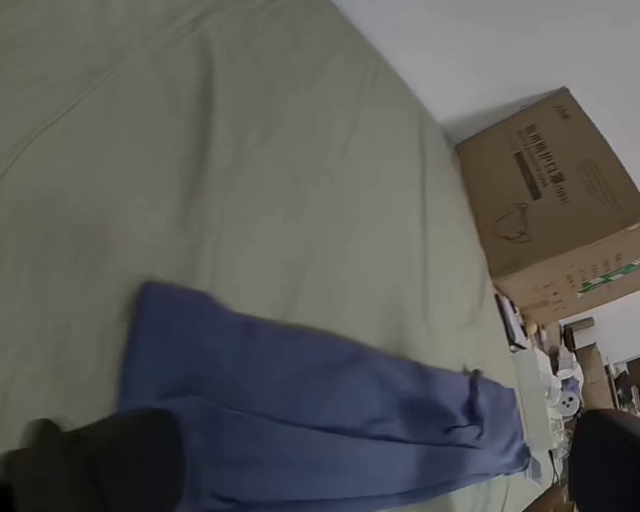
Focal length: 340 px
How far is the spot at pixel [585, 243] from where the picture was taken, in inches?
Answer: 27.7
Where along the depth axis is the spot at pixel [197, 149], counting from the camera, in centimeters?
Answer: 28.7
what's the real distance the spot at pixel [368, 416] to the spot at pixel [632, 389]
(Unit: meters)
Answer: 3.248
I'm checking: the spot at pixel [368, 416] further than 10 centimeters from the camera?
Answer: yes
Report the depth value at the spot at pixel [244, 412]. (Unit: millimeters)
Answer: 225
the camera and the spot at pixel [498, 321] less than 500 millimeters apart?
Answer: no
